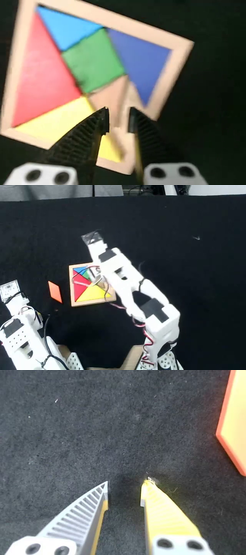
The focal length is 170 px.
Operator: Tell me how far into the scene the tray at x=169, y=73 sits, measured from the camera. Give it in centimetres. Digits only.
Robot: 13.4
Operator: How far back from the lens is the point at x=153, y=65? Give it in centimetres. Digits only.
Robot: 13.2
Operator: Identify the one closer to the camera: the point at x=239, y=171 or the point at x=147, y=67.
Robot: point at x=147, y=67
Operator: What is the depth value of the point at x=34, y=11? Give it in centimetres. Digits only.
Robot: 12.7
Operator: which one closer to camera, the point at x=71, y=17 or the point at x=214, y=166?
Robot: point at x=71, y=17
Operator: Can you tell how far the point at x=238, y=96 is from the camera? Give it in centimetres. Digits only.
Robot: 13.9
